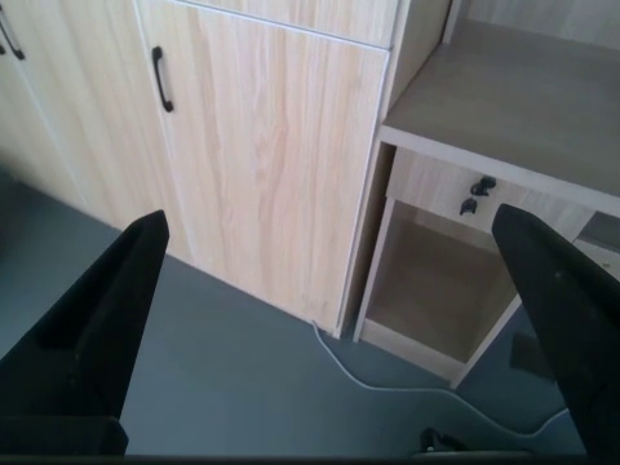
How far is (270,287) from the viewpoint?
42.22 inches

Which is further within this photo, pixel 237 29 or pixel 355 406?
pixel 355 406

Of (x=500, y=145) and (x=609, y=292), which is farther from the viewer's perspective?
(x=500, y=145)

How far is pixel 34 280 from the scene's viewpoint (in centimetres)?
118.7

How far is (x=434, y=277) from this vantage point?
3.762 feet

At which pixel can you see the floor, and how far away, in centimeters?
[238,388], 104.4 centimeters

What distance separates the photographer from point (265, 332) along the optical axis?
3.759 ft

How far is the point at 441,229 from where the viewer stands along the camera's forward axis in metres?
1.225

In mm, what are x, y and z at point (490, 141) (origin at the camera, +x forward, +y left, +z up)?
(641, -267, 134)

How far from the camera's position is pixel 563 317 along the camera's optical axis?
0.326 feet

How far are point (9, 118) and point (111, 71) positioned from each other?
0.497 metres

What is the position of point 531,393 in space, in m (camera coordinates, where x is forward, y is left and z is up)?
(1.072, -0.554, -0.404)

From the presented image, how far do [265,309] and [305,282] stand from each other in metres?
0.248

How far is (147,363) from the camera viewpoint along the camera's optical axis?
106.5 cm

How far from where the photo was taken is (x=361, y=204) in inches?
30.34

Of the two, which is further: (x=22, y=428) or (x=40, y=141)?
(x=40, y=141)

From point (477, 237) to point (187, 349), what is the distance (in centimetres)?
84.4

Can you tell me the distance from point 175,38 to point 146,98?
0.548 ft
